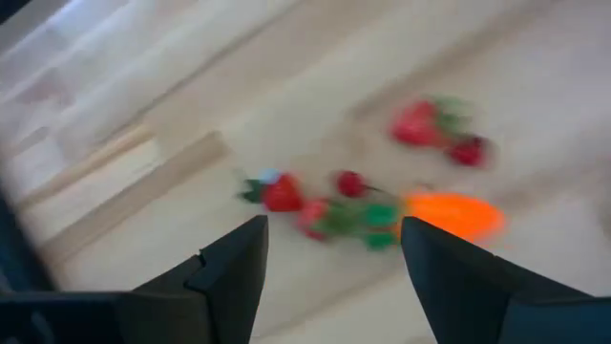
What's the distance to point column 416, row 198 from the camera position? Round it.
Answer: Around 0.22 metres.
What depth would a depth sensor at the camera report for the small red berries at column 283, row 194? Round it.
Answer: The depth is 0.24 metres.
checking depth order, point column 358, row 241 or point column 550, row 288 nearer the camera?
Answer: Point column 550, row 288 sits closer.
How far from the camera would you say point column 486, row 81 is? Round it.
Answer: 0.24 metres from the camera.
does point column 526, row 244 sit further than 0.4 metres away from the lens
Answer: nope
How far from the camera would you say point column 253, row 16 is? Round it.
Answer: Looks like 0.25 metres.
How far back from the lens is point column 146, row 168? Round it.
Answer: It's roughly 0.27 metres from the lens.
